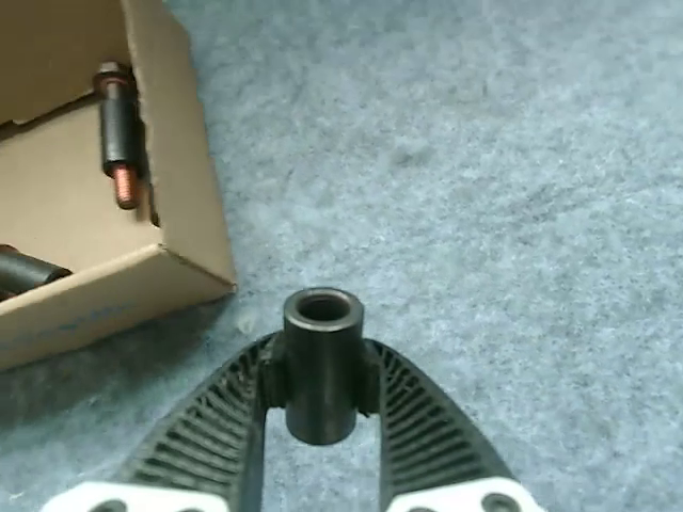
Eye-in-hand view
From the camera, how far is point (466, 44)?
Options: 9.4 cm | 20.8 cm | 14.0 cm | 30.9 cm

20.8 cm

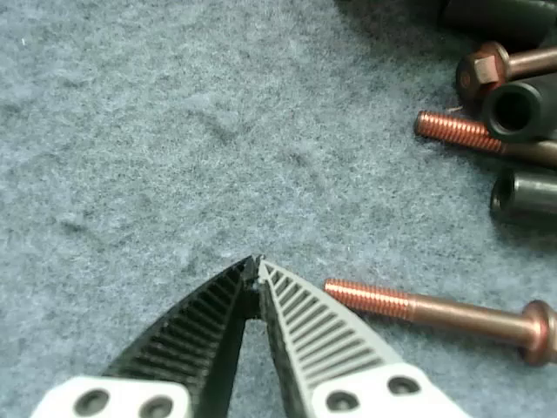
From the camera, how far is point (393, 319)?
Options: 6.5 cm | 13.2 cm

13.2 cm

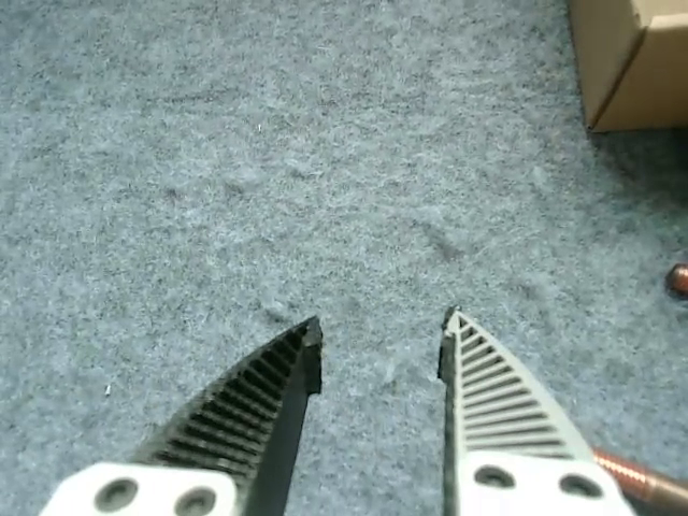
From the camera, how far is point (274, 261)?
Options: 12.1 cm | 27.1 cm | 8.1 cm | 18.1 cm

18.1 cm

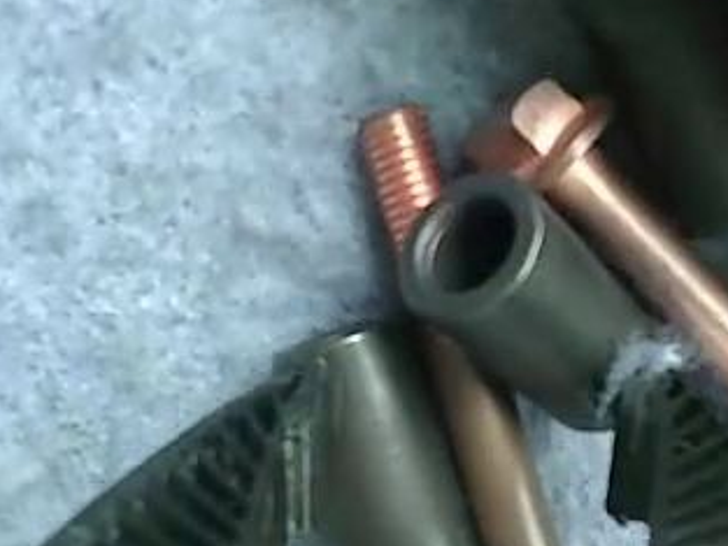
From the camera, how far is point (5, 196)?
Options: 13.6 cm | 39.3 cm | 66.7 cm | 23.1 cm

13.6 cm

